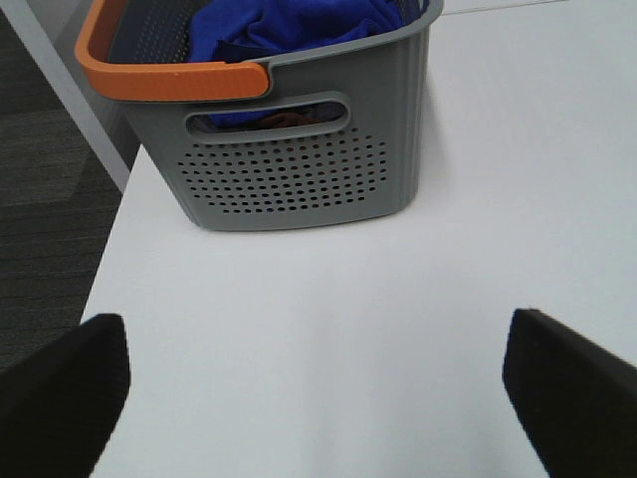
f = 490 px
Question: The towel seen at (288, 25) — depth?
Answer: Around 21.8 inches

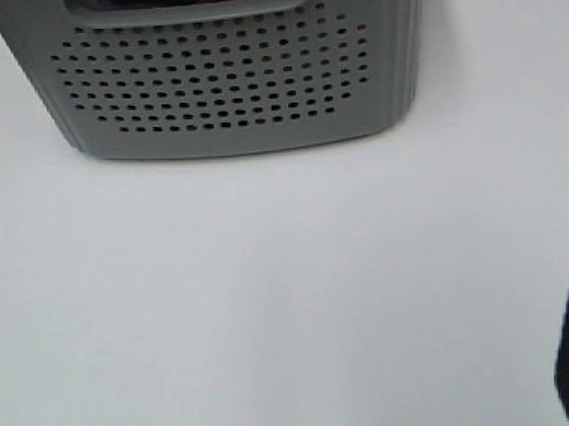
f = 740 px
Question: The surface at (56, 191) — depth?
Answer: Around 18.5 inches

